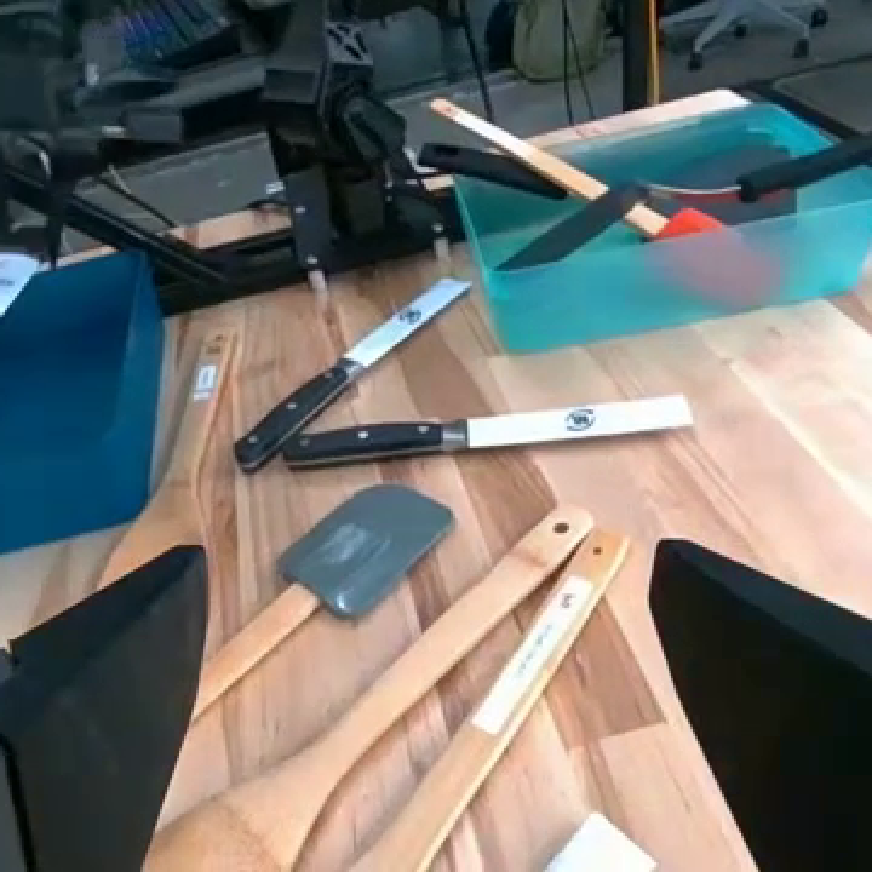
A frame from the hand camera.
With a left-right mirroring error, which side of the gripper would the wooden turner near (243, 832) show up on in the camera image, right or left?
Answer:
right
Suppose a camera move to centre the wooden turner is too small. Which side of centre will the wooden turner still be on, right or left?
Answer:
left
